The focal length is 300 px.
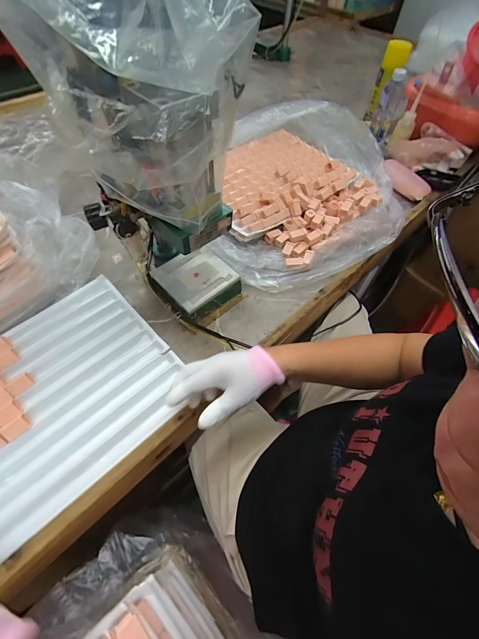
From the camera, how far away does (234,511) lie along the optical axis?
42.4 cm

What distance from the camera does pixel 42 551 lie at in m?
0.351

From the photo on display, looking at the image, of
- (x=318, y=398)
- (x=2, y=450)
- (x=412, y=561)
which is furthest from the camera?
(x=318, y=398)

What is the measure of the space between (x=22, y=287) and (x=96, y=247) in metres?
0.186

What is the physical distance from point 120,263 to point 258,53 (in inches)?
45.56

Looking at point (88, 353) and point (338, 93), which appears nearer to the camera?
point (88, 353)

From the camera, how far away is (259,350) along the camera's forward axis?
37.2 centimetres

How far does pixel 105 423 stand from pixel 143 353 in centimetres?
12.1

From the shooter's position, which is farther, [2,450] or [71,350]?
[71,350]

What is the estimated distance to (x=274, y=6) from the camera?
144.9cm

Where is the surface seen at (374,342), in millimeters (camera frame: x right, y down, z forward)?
(192, 33, 420)

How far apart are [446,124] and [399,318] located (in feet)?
1.806

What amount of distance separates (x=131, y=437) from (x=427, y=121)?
1.013 metres

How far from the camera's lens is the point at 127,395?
47.2 cm

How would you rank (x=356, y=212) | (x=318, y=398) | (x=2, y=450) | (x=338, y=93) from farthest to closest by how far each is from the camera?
(x=338, y=93), (x=356, y=212), (x=318, y=398), (x=2, y=450)

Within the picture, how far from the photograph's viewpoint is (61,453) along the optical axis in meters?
0.419

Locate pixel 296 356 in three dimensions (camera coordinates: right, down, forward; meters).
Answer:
(0.074, 0.047, 0.382)

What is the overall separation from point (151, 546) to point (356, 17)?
2191mm

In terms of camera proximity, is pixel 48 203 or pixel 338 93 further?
pixel 338 93

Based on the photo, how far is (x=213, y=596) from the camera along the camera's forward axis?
0.495m

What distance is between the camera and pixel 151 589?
36.1 cm

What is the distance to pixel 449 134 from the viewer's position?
768 mm

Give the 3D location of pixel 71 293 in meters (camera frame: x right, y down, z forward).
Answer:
(-0.322, -0.050, 0.566)
